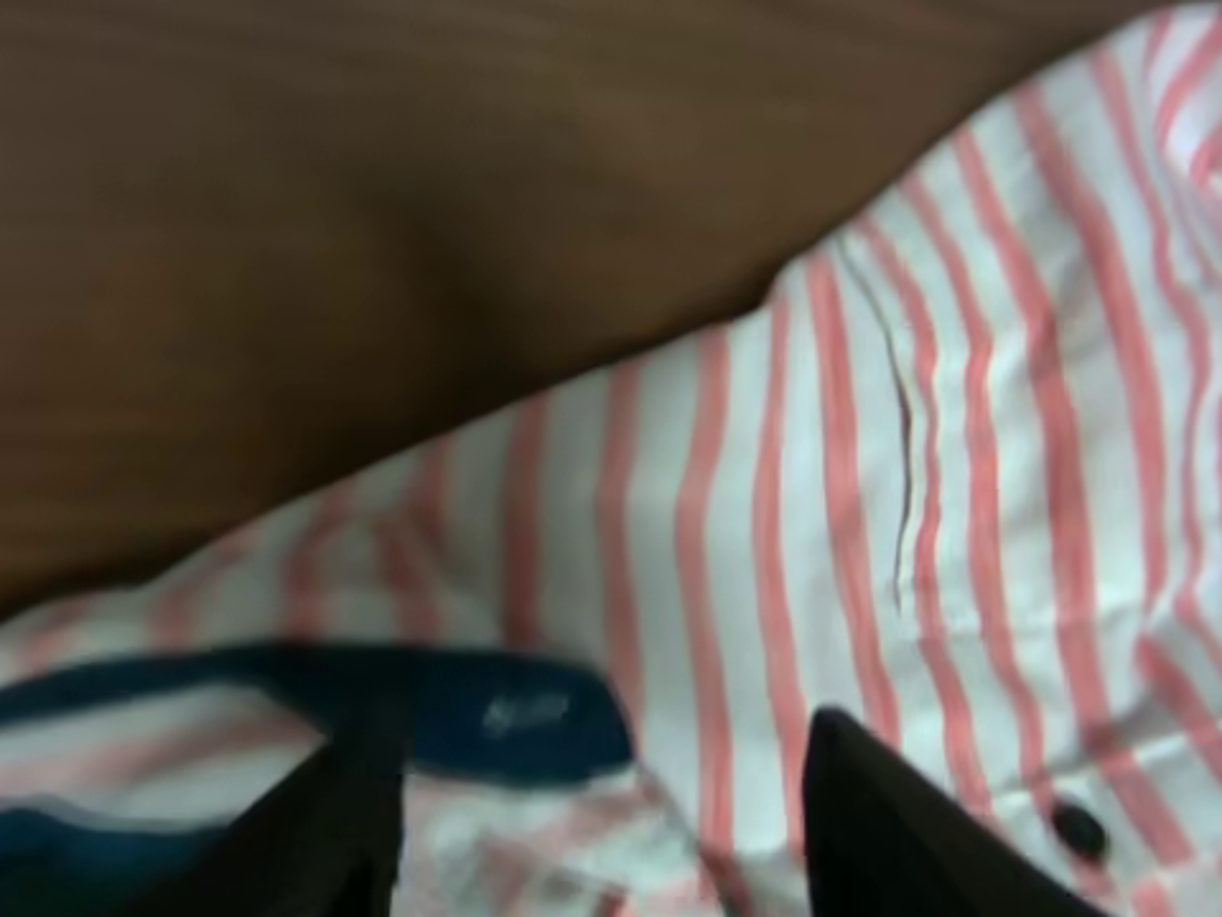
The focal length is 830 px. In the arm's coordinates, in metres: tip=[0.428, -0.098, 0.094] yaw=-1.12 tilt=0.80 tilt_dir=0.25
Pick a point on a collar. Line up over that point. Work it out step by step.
Collar: pixel (502, 719)
Where the gripper would land: (500, 742)
Error right in the picture: about 0.001 m
Error up in the picture: about 0.004 m
Picture right, in the arm's axes = (cos(yaw), sin(yaw)) = (cos(-1.12), sin(-1.12)) = (0.436, -0.900)
Picture up, in the arm's axes = (-sin(yaw), cos(yaw)) = (0.900, 0.436)
Move = error right * picture right + error up * picture up = 0.001 * (0.436, -0.900) + 0.004 * (0.900, 0.436) = (0.004, 0.001) m
Goal = tip + move = (0.428, -0.098) + (0.004, 0.001) = (0.432, -0.097) m
Distance to move = sqrt(0.004^2 + 0.001^2) = 0.004 m
Lined up before moving (within 0.02 m)? 0.004 < 0.02, so yes
